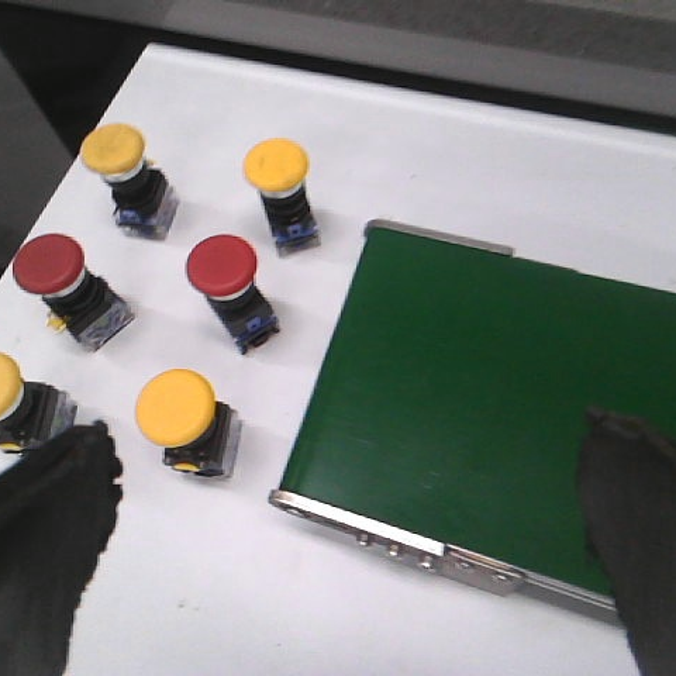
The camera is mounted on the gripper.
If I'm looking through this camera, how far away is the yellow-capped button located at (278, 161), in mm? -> 393 millimetres
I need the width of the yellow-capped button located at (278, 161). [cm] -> 3.6 centimetres
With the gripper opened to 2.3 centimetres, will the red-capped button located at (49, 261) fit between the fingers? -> nope
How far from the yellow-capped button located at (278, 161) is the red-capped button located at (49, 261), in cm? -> 13.5 centimetres
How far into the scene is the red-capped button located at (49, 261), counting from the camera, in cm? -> 37.0 centimetres
